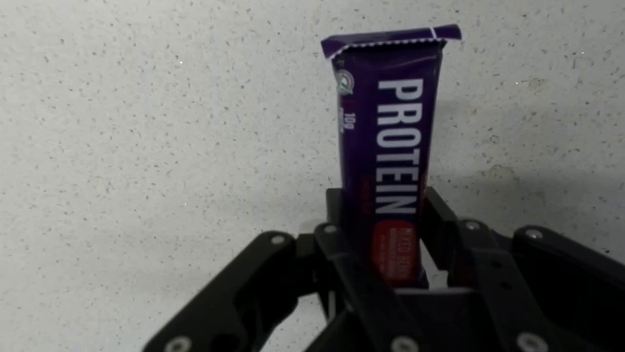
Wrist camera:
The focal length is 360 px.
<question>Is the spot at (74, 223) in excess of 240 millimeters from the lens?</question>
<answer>Yes</answer>
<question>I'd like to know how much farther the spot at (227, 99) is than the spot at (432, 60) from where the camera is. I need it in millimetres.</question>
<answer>The depth gap between the spot at (432, 60) and the farther spot at (227, 99) is 142 millimeters.</answer>
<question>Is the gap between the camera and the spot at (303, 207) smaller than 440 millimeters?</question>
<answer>Yes</answer>
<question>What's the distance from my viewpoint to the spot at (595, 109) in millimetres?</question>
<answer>The camera depth at the spot at (595, 109) is 231 millimeters.</answer>
